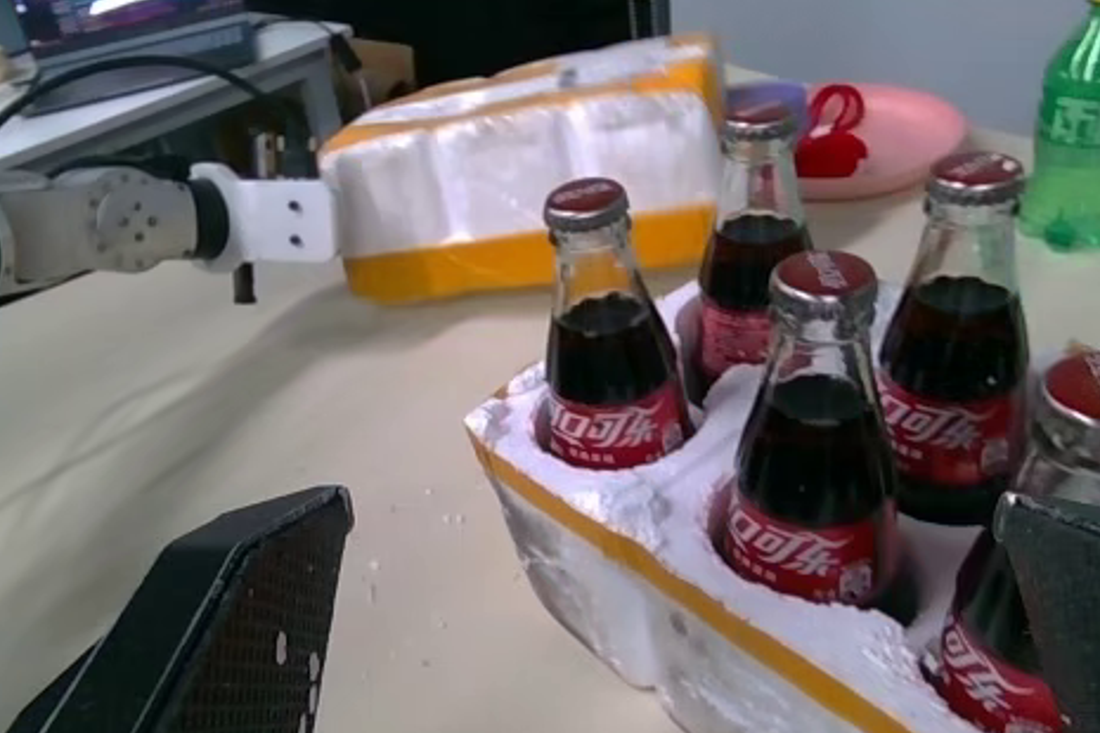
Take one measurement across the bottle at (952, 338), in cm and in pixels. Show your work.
Physical size ≈ 4.1 cm
Endpoints: (885, 338), (1025, 338)
Apparent size = 1025 - 885 = 140 px
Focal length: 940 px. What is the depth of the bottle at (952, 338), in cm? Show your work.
Depth = focal length · physical size / apparent size = 940 · 4.1 / 140 = 27.5 cm
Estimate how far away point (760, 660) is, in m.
0.259
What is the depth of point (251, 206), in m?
0.548
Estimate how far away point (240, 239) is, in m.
0.554
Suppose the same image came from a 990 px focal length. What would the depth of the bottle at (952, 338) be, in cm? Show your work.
Depth = focal length · physical size / apparent size = 990 · 4.1 / 140 = 29.0 cm
